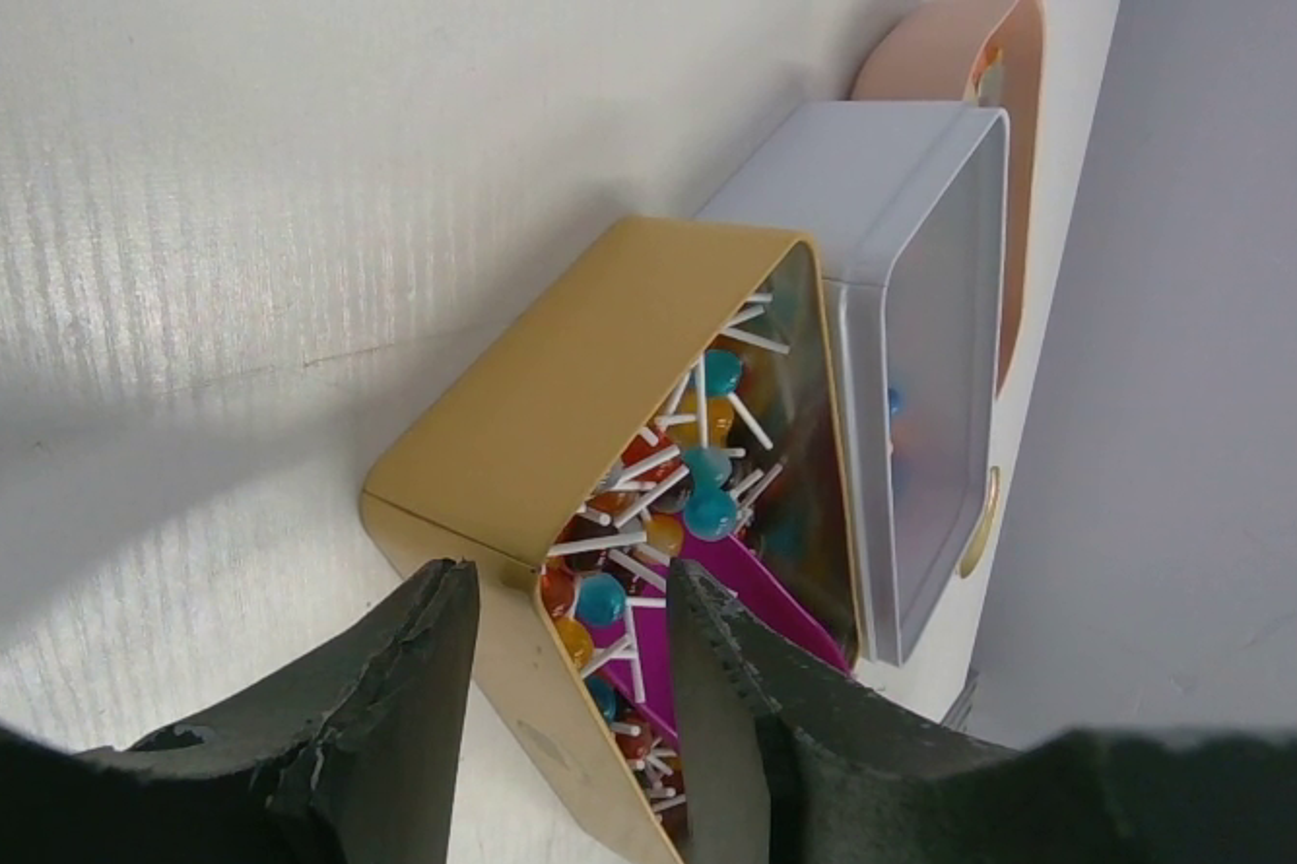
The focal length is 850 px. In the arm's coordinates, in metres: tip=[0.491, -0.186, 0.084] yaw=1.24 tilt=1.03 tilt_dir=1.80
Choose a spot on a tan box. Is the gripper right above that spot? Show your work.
Tan box: at (488, 474)
Where the gripper would land: (396, 516)
Offset right in the image ≈ 0.007 m
Offset up in the image ≈ 0.012 m
Image right, in the arm's axes = (cos(yaw), sin(yaw)) = (cos(1.24), sin(1.24)) = (0.325, 0.946)
Image up, in the arm's axes = (-sin(yaw), cos(yaw)) = (-0.946, 0.325)
Move = offset right × image right + offset up × image up = 0.007 × (0.325, 0.946) + 0.012 × (-0.946, 0.325) = (-0.009, 0.011) m
Goal = tip + move = (0.491, -0.186) + (-0.009, 0.011) = (0.482, -0.175) m
Distance to move = √((-0.009)² + 0.011²) = 0.014 m
Lined up (within 0.02 m)? 0.014 < 0.02, so yes
